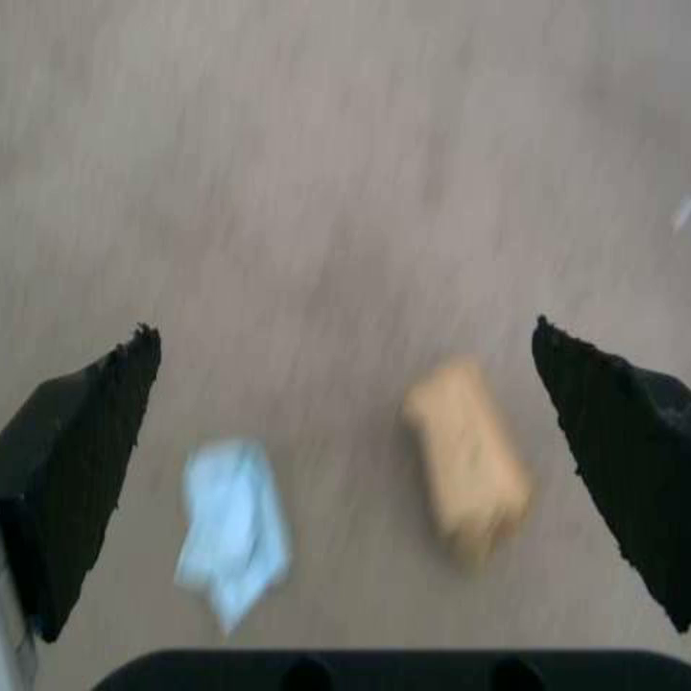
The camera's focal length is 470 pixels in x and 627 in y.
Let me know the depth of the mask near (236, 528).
47.6 cm
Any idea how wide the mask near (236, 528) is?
10.8 cm
